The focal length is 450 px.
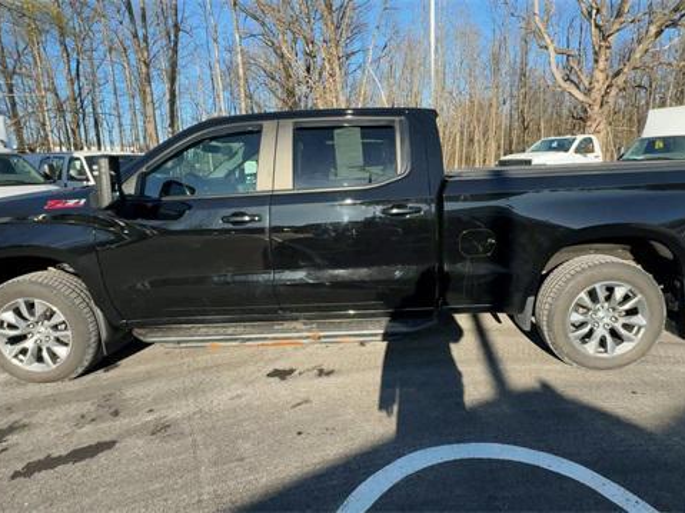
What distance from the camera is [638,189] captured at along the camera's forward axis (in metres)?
3.12

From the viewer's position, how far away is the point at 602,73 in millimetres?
13765

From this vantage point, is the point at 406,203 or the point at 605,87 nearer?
the point at 406,203

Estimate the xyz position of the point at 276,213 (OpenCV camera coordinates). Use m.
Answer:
(-0.46, -0.30, 3.16)

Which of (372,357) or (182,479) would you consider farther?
(372,357)

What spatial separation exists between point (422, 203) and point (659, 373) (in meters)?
2.14

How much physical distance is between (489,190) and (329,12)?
13.2 meters

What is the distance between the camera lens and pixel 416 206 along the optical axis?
3162 mm

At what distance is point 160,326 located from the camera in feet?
11.4

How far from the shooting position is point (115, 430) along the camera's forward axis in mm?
2909

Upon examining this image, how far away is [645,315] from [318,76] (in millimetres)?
14271

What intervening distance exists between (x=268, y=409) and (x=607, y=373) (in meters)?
2.47

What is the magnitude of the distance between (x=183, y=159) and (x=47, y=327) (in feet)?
5.45

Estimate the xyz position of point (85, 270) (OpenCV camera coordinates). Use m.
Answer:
(-1.89, 0.10, 3.33)

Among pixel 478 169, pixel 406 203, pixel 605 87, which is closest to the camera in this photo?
pixel 406 203

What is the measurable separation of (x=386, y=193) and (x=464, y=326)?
5.76ft

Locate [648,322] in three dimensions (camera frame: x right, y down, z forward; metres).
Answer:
(2.23, 0.48, 3.25)

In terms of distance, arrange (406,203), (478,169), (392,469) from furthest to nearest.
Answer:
(478,169)
(406,203)
(392,469)

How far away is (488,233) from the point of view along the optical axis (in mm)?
3198

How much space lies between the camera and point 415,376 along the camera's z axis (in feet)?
10.9

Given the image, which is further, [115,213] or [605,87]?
[605,87]

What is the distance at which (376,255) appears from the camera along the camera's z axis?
10.6 ft

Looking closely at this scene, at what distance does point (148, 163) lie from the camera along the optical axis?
10.7 feet
